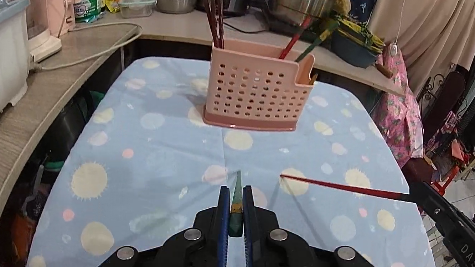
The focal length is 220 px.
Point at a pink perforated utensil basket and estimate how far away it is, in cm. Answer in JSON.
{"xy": [256, 90], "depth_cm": 35.9}
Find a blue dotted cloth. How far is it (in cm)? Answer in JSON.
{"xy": [145, 165], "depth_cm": 31.3}
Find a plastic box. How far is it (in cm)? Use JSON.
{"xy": [135, 5], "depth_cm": 63.5}
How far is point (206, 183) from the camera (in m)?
0.313
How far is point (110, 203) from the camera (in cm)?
25.5
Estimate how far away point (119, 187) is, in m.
0.276
